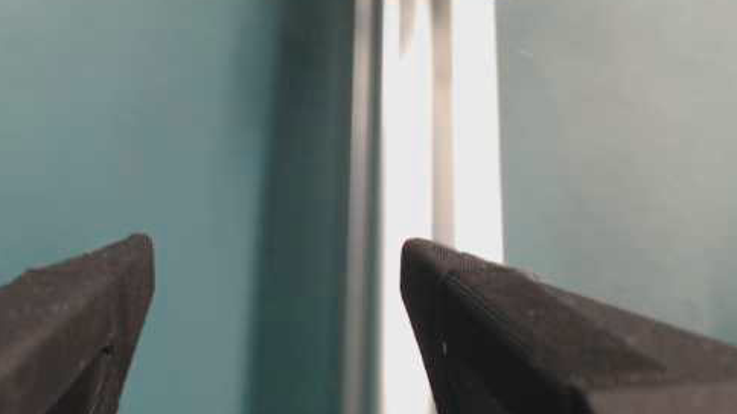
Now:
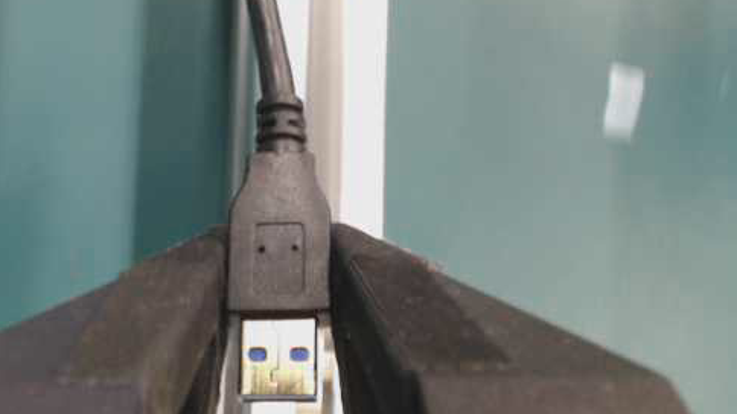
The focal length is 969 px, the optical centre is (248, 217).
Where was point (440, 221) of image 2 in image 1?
out of view
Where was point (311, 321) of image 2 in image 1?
moved
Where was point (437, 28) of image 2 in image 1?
out of view
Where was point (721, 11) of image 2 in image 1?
out of view
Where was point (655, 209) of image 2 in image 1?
out of view
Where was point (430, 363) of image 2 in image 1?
on the gripper
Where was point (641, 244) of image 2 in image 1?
out of view
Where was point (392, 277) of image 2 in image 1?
on the gripper
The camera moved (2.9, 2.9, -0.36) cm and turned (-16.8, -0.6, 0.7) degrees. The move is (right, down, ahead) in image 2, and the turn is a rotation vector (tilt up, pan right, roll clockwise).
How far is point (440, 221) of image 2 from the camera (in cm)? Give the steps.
Match in image 1: out of view, so can't triangulate
Depth by eye ≈ 24.6 cm
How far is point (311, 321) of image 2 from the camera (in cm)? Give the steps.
Match in image 1: it moved, so can't triangulate
Depth by eye ≈ 13.5 cm
